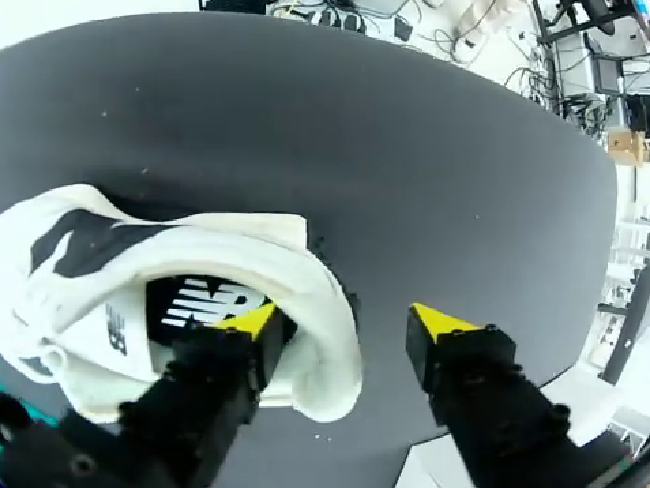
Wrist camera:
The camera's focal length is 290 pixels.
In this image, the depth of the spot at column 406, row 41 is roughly 88.1 cm.
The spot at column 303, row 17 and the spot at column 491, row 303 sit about 90.5 cm from each other.
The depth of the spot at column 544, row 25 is 92.8 cm.
